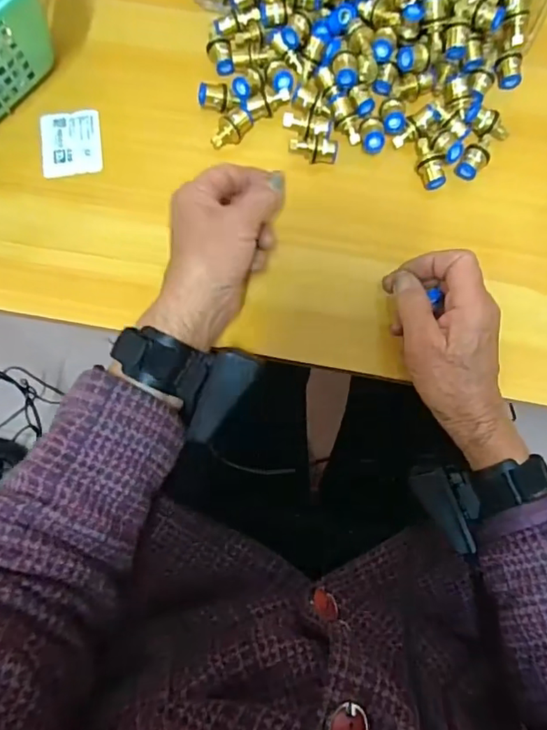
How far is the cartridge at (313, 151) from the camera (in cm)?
43.2
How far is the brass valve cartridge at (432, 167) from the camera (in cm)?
43.1
